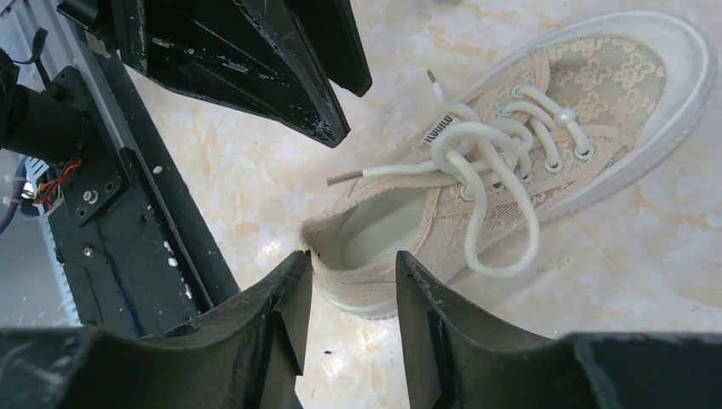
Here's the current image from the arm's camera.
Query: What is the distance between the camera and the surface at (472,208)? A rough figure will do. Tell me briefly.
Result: I'd say 18 centimeters.
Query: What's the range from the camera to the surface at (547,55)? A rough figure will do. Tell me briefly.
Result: 20 centimeters or so.
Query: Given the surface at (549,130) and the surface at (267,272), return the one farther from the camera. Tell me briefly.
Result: The surface at (267,272) is farther.
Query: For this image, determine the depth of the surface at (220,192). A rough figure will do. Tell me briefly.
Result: That's 32 centimeters.
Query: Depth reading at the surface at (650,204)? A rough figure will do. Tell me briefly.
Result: Around 21 centimeters.
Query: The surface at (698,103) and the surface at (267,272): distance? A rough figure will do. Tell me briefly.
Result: Somewhere around 28 centimeters.
